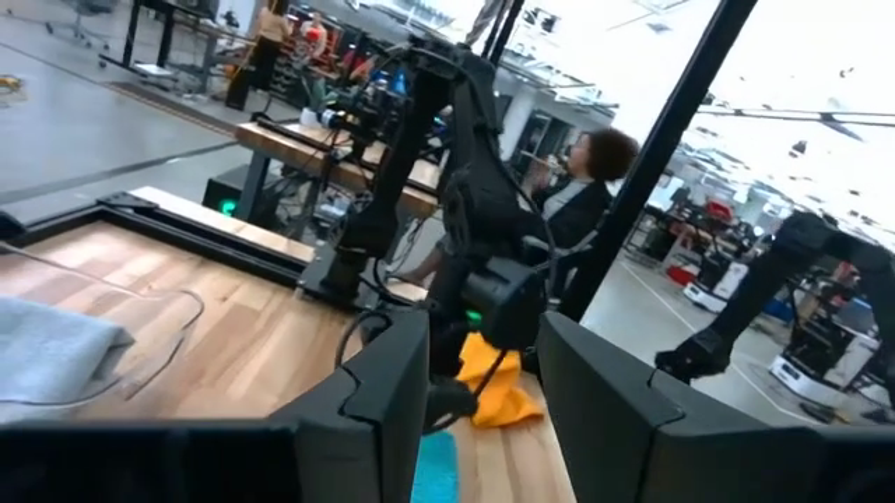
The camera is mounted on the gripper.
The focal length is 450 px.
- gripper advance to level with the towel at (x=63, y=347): 0.226 metres
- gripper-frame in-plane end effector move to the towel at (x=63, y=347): 0.332 metres left, 0.143 metres down
